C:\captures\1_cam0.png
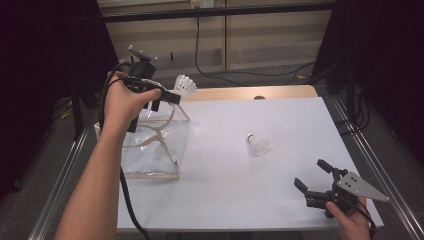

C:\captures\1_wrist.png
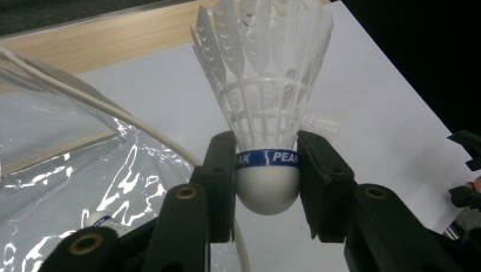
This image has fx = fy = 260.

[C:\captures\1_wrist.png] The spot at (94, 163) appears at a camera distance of 31.9 cm.
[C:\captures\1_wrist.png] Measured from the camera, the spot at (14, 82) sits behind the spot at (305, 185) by 10.8 cm.
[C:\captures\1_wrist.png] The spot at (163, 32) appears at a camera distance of 44.7 cm.
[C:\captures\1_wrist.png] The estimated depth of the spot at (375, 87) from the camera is 51.8 cm.
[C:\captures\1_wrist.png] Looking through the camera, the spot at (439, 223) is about 43.3 cm away.
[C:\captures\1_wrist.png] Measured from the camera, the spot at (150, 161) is 33.9 cm away.
